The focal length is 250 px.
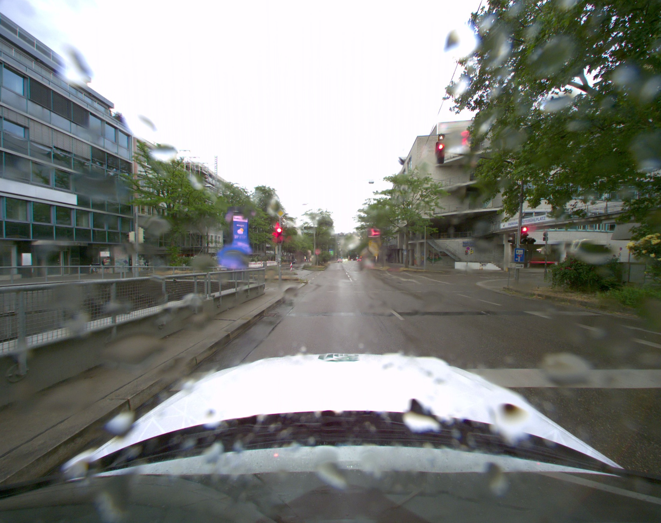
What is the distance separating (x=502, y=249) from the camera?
36.0 m

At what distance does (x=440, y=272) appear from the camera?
31.0m

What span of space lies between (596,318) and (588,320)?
0.36 meters

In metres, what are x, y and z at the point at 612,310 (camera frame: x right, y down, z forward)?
(8.18, 1.47, 7.30)

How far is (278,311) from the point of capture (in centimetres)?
777

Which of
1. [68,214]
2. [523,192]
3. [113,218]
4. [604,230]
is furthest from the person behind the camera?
[604,230]

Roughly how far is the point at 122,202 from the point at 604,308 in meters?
39.8

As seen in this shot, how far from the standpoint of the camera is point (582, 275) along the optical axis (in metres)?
9.52

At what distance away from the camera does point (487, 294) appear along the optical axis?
11.2m

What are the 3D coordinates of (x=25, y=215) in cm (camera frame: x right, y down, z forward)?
(-2380, -338, 1903)

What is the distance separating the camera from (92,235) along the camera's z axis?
23834 millimetres

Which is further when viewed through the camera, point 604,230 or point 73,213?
point 604,230

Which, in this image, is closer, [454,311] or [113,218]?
[454,311]

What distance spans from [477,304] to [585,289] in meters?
5.19

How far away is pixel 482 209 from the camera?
119ft

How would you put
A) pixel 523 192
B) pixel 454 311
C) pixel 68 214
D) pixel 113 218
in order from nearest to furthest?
pixel 454 311
pixel 523 192
pixel 68 214
pixel 113 218

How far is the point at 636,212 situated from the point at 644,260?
1027cm

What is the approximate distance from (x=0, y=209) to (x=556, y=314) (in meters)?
31.5

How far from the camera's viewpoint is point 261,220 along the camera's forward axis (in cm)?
5134

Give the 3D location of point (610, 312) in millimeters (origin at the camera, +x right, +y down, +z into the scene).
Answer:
(7780, 1463, 6978)

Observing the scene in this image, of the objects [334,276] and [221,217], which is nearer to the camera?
[334,276]

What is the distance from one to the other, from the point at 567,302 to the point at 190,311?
38.1 ft

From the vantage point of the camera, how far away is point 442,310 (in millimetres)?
7549
